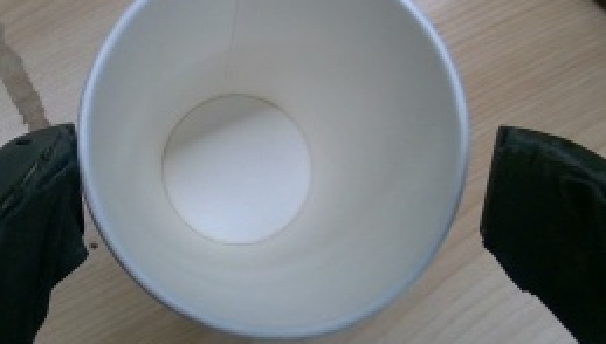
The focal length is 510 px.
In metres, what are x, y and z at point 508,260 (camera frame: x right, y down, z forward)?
(0.038, 0.016, 0.101)

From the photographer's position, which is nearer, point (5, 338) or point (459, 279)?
point (5, 338)

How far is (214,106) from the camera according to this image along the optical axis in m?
0.180

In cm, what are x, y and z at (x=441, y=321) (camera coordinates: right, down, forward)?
(4.9, 5.4, 19.4)

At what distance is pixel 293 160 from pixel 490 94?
0.083m

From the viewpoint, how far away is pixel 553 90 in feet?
0.696

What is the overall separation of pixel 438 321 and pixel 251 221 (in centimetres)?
7.7

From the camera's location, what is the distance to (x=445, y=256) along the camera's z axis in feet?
0.646

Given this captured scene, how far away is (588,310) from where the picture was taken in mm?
85

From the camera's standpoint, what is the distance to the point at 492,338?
198 millimetres

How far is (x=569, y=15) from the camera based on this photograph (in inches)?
8.53

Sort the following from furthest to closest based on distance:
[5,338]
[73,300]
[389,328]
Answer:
[389,328]
[73,300]
[5,338]

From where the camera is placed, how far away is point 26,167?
73mm

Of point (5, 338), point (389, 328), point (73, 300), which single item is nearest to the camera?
point (5, 338)

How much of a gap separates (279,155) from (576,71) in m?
0.125

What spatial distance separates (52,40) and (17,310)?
0.135 meters

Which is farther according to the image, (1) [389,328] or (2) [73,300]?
(1) [389,328]

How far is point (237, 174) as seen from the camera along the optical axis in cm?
18.2

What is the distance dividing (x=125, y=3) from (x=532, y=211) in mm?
153

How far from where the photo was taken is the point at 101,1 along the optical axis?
178 millimetres

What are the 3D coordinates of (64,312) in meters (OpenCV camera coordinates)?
(-0.082, 0.048, 0.167)

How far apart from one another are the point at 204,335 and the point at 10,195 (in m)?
0.122
